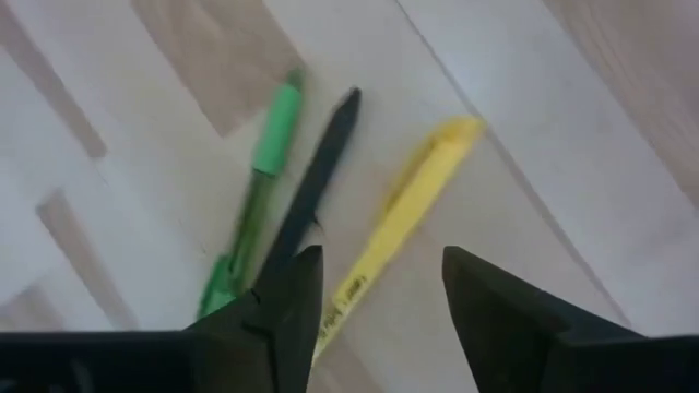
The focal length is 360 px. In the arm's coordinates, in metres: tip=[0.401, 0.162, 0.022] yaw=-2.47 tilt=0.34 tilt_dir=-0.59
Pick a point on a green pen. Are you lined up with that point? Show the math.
Green pen: pixel (268, 164)
Spot straight below the gripper: (386, 247)
Offset right in the image ~ -0.044 m
Offset up in the image ~ 0.031 m
Image right, in the arm's axes = (cos(yaw), sin(yaw)) = (cos(-2.47), sin(-2.47)) = (-0.783, -0.622)
Image up, in the arm's axes = (-sin(yaw), cos(yaw)) = (0.622, -0.783)
Move = offset right * image right + offset up * image up = -0.044 * (-0.783, -0.622) + 0.031 * (0.622, -0.783) = (0.054, 0.003) m
Target = tip + move = (0.401, 0.162) + (0.054, 0.003) = (0.455, 0.165) m
Distance to move = sqrt(0.054**2 + 0.003**2) = 0.054 m
Lined up (within 0.02 m)? 0.054 >= 0.02, so no
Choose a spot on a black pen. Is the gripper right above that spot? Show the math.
Black pen: pixel (317, 179)
Spot straight below the gripper: (386, 247)
Offset right in the image ~ -0.026 m
Offset up in the image ~ 0.026 m
Image right, in the arm's axes = (cos(yaw), sin(yaw)) = (cos(-2.47), sin(-2.47)) = (-0.783, -0.622)
Image up, in the arm's axes = (-sin(yaw), cos(yaw)) = (0.622, -0.783)
Move = offset right * image right + offset up * image up = -0.026 * (-0.783, -0.622) + 0.026 * (0.622, -0.783) = (0.037, -0.004) m
Target = tip + move = (0.401, 0.162) + (0.037, -0.004) = (0.438, 0.158) m
Distance to move = sqrt(0.037**2 + (-0.004)**2) = 0.037 m
Lined up (within 0.02 m)? 0.037 >= 0.02, so no
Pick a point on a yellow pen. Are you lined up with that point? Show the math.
Yellow pen: pixel (410, 213)
Spot straight below the gripper: (386, 247)
Offset right in the image ~ 0.009 m
Offset up in the image ~ 0.013 m
Image right, in the arm's axes = (cos(yaw), sin(yaw)) = (cos(-2.47), sin(-2.47)) = (-0.783, -0.622)
Image up, in the arm's axes = (-sin(yaw), cos(yaw)) = (0.622, -0.783)
Move = offset right * image right + offset up * image up = 0.009 * (-0.783, -0.622) + 0.013 * (0.622, -0.783) = (0.001, -0.016) m
Target = tip + move = (0.401, 0.162) + (0.001, -0.016) = (0.402, 0.146) m
Distance to move = sqrt(0.001**2 + (-0.016)**2) = 0.016 m
Lined up (within 0.02 m)? 0.016 < 0.02, so yes
